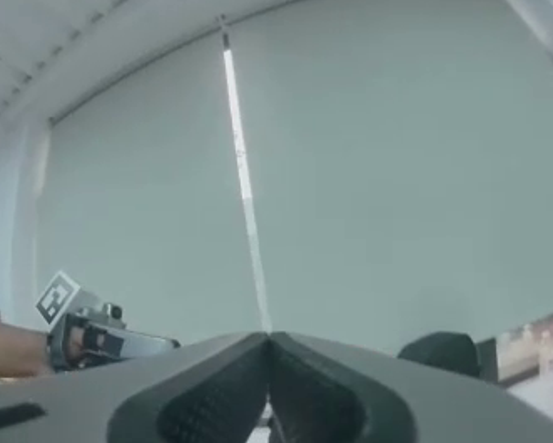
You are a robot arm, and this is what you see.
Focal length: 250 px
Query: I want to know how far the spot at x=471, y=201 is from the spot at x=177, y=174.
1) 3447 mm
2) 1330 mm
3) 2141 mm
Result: 2
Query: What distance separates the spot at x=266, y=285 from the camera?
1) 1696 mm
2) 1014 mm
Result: 2
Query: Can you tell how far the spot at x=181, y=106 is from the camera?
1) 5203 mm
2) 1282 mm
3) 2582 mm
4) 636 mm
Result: 2
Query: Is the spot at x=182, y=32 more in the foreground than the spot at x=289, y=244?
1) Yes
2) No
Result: 2
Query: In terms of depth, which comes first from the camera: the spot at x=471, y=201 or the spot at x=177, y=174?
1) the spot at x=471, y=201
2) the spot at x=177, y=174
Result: 1
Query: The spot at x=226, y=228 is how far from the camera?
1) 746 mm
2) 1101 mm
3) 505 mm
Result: 2
